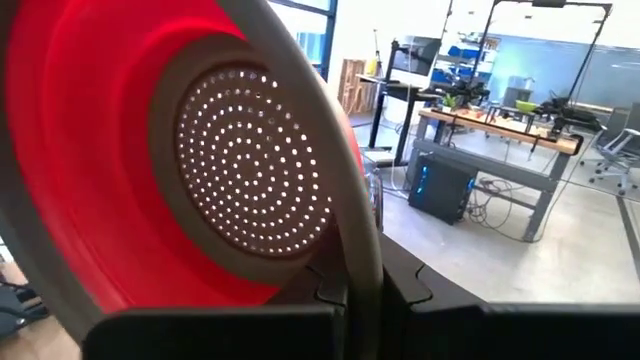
| depth to pixel (448, 110) | 319 cm. |
| straight-line distance pixel (623, 214) to pixel (623, 278) | 170 cm. |
| pixel (542, 67) observed depth | 367 cm. |
| camera range to pixel (529, 240) | 281 cm. |
| pixel (590, 264) distance from viewpoint | 257 cm. |
| lens-to-pixel (623, 214) distance | 365 cm. |
| range pixel (542, 67) to pixel (605, 144) | 191 cm. |
